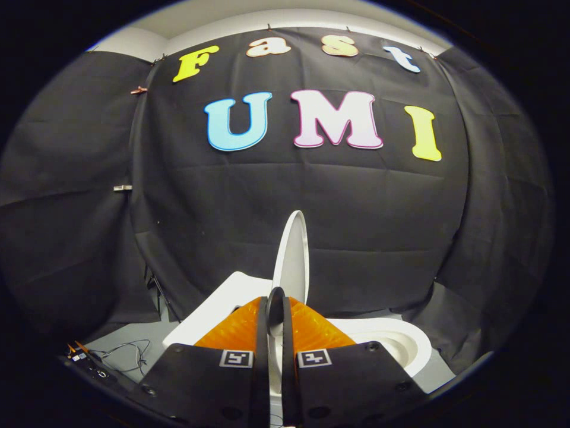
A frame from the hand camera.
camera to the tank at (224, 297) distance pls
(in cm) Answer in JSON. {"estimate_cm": 39.8}
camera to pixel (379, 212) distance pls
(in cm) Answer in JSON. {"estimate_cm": 72.3}
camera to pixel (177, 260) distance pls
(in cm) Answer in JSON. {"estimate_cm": 91.7}
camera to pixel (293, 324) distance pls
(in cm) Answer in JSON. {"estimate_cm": 9.6}
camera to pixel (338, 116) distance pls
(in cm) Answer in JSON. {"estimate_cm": 67.8}
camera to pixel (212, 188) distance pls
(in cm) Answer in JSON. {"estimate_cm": 80.2}
